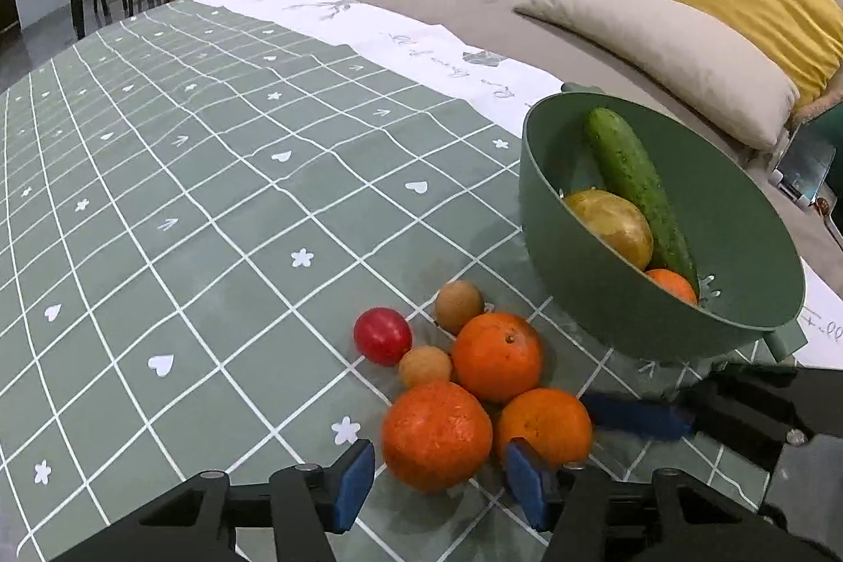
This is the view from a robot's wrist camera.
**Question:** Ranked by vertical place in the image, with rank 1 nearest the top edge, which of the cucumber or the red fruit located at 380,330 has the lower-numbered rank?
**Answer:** the cucumber

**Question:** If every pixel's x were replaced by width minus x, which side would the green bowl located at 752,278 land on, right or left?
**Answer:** left

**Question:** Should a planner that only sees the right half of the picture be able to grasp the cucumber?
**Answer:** yes

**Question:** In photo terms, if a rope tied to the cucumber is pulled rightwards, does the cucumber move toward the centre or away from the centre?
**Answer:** away from the centre

